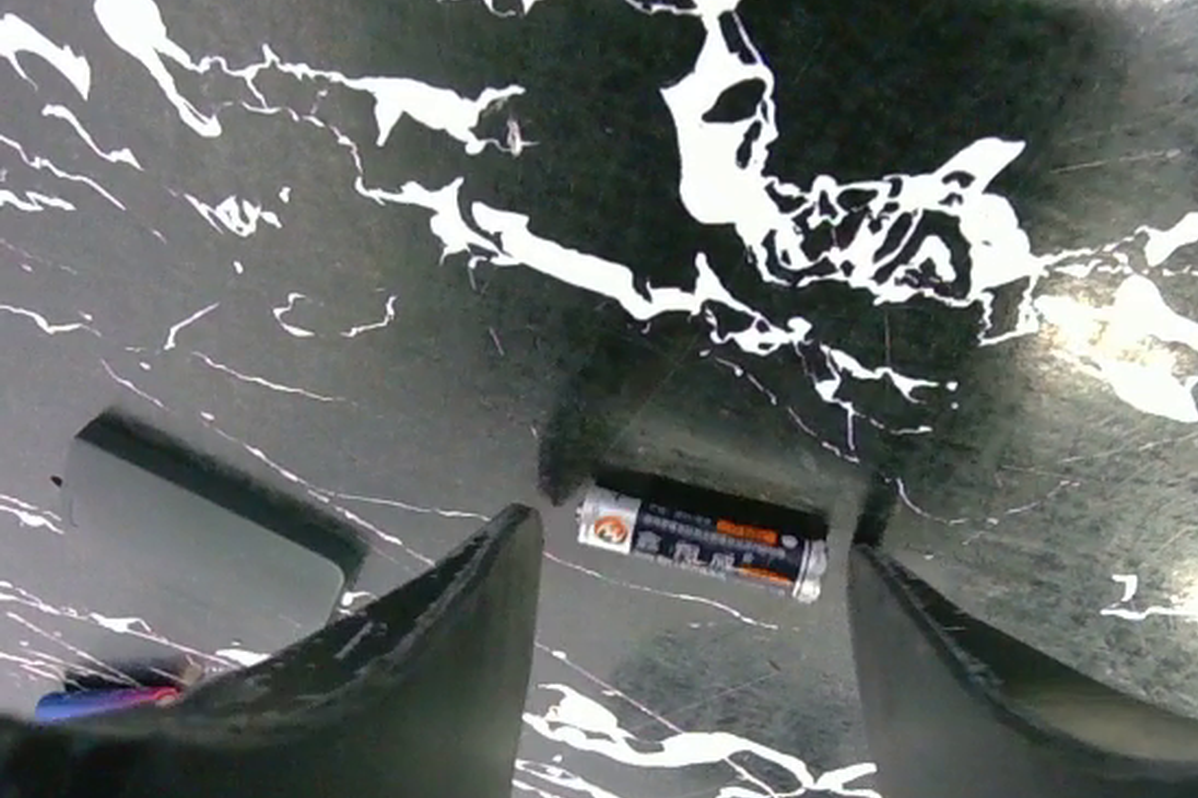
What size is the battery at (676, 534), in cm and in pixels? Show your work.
Real size ≈ 4.3 cm
Edges: (581, 510), (822, 573)
Size in the image = √((822 − 581)² + (573 − 510)²) = 249 px
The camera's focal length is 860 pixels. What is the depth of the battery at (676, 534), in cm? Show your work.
Depth = focal length × real size / size in the image = 860 × 4.3 / 249 = 14.9 cm
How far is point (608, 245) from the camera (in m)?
0.12
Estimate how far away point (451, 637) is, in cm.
10.1
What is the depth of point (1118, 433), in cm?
12.5
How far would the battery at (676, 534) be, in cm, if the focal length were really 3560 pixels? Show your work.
Depth = focal length × real size / size in the image = 3560 × 4.3 / 249 = 61.5 cm
